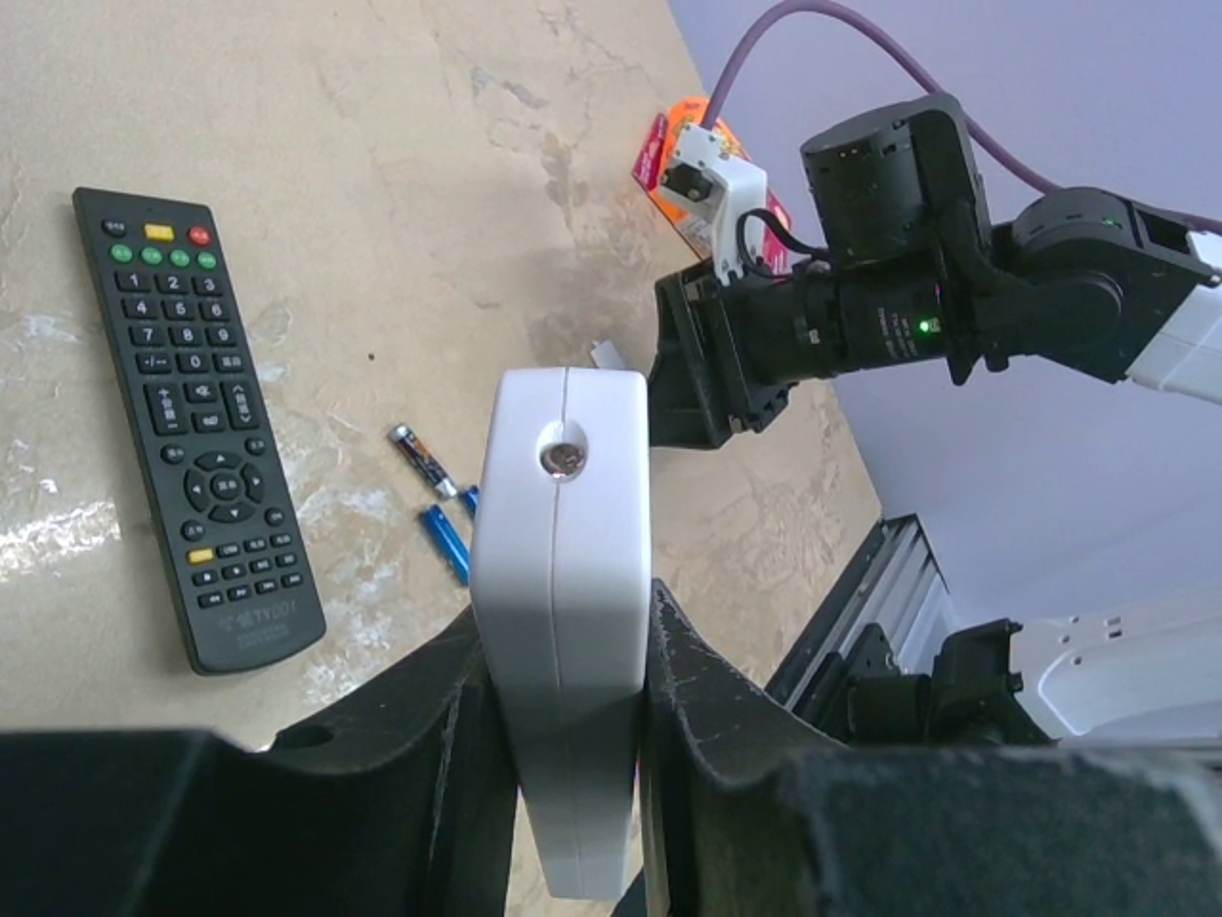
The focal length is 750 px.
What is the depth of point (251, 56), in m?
0.350
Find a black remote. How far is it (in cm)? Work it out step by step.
Location: (249, 606)
Endpoints: (142, 197), (263, 663)
Apparent span = sqrt((263 - 142)**2 + (663 - 197)**2) = 481 px
Actual span ~ 18.2 cm
Depth = focal length * actual span / apparent span = 750 * 18.2 / 481 = 28.4 cm
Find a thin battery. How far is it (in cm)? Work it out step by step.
Location: (409, 444)
Endpoints: (395, 427), (452, 496)
Apparent span = sqrt((452 - 395)**2 + (496 - 427)**2) = 89 px
Actual span ~ 4.3 cm
Depth = focal length * actual span / apparent span = 750 * 4.3 / 89 = 36.2 cm
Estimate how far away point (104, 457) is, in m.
0.262
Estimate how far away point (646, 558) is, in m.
0.082
